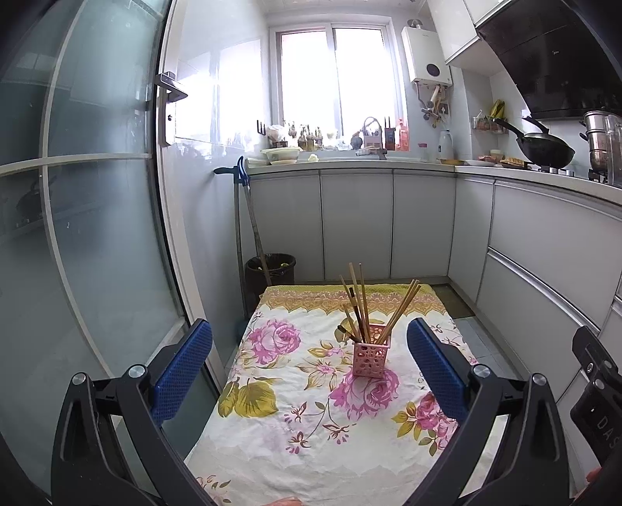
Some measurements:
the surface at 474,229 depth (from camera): 1036mm
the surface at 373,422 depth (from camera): 354mm
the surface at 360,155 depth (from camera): 1618mm
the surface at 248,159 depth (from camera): 1246mm
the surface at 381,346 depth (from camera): 428mm
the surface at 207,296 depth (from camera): 816mm
